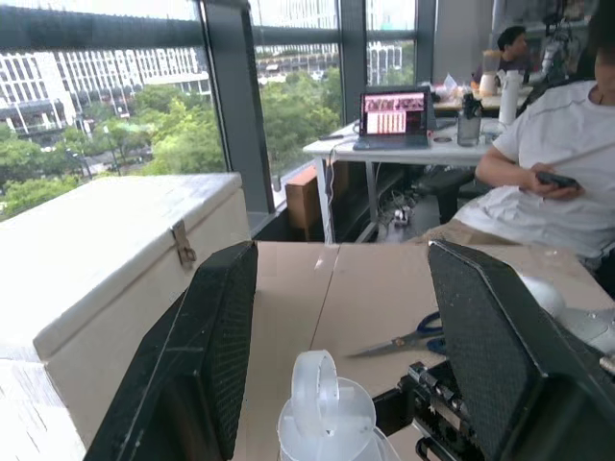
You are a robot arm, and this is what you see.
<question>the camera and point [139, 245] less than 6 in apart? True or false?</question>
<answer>False</answer>
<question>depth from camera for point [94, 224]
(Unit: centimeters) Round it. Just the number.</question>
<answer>36</answer>
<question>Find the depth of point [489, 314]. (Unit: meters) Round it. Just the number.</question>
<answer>0.07</answer>
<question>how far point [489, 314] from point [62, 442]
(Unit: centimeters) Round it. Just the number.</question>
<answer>30</answer>
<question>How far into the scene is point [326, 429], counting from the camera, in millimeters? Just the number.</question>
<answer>120</answer>
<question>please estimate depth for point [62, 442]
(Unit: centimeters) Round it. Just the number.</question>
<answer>26</answer>
